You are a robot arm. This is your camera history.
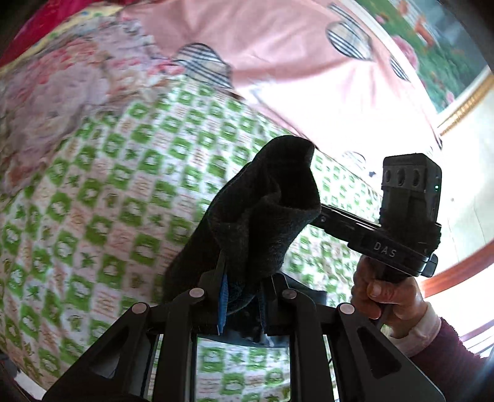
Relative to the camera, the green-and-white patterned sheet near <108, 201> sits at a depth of 239 mm.
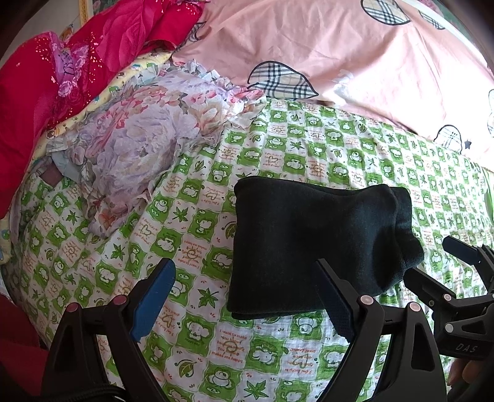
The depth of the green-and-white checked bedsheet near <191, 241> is 256 mm.
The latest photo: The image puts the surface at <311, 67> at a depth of 332 mm.
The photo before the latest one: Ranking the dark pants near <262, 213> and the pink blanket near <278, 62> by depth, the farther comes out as the pink blanket.
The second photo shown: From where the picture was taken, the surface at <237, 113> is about 400 mm away.
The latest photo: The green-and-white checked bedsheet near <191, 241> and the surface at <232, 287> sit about 113 mm from each other.
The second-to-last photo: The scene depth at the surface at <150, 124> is 311 mm.
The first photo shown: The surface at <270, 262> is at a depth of 97 mm.
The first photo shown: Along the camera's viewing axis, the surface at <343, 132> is 470 mm out.
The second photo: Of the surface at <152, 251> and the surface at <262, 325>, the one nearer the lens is the surface at <262, 325>.
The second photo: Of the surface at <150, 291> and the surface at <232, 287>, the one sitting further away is the surface at <232, 287>.
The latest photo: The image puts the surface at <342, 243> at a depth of 175 mm.
